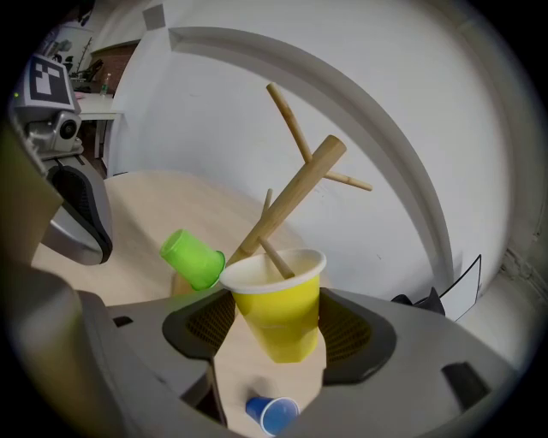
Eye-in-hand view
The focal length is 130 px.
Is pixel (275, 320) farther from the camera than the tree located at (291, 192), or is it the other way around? the tree located at (291, 192)
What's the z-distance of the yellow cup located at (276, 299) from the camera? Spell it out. seven centimetres
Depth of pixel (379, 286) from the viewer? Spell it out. eighty-eight centimetres
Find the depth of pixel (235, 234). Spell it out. forty-three centimetres
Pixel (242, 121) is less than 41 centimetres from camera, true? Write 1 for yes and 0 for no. 0
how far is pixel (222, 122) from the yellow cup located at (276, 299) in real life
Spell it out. eighty-seven centimetres
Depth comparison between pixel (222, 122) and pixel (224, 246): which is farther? pixel (222, 122)
